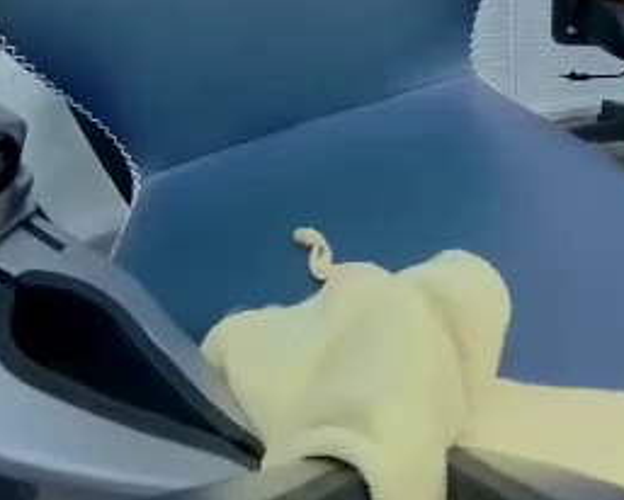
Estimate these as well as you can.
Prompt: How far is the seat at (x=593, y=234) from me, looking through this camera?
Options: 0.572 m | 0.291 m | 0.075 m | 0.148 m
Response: 0.148 m

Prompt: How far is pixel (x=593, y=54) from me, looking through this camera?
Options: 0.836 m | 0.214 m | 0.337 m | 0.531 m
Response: 0.836 m

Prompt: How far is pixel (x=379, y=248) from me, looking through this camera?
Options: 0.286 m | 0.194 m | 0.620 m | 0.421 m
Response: 0.194 m

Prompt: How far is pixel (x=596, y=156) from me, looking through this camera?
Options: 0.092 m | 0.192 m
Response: 0.192 m

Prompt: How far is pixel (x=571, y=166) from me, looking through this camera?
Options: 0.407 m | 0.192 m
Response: 0.192 m

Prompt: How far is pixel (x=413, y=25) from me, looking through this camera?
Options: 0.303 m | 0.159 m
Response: 0.303 m

